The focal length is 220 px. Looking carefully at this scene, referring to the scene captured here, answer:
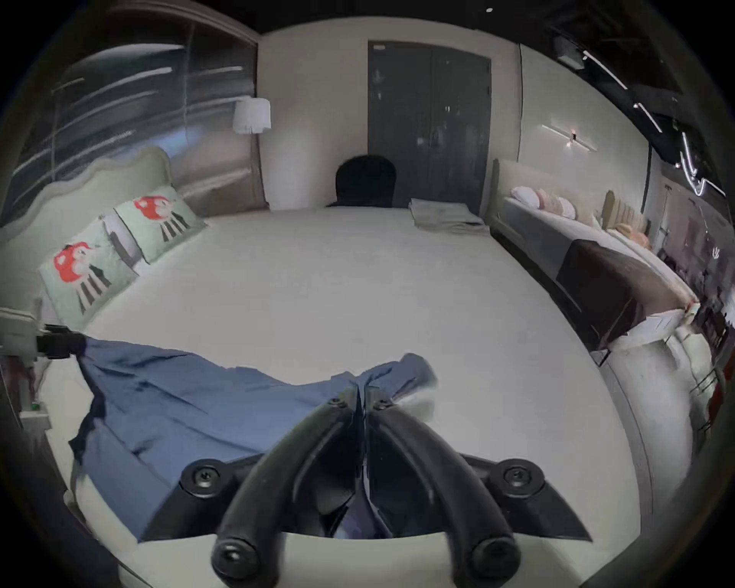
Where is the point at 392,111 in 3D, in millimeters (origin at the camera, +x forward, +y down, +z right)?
(1825, -2025, 271)

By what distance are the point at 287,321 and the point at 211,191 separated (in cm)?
199.4

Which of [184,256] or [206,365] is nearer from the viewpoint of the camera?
[206,365]

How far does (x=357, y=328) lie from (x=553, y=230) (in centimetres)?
176.7

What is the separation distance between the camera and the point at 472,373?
29.0 centimetres

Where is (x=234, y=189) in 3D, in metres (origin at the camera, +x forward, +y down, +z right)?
(1.825, -1.102, -1.389)

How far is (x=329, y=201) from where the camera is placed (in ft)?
8.003

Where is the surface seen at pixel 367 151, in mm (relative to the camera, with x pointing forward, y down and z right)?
(2114, -1623, 2)

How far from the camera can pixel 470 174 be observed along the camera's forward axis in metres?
2.177

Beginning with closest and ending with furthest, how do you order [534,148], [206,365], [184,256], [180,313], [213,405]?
[213,405]
[206,365]
[180,313]
[184,256]
[534,148]

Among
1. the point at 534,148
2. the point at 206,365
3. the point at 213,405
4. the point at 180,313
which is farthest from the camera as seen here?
the point at 534,148

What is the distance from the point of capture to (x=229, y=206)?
5.944ft

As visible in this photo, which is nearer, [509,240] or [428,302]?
[428,302]

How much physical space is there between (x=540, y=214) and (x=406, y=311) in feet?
6.501

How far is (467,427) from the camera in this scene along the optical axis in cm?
22.3

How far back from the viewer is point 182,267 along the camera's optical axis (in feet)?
1.893

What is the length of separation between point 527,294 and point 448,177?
7.669ft

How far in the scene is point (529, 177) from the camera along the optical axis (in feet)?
6.091

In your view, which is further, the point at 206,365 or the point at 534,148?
the point at 534,148

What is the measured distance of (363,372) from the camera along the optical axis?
0.292 metres

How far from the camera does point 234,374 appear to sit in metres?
0.270

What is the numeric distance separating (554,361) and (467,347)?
0.600ft

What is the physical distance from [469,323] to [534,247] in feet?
5.612
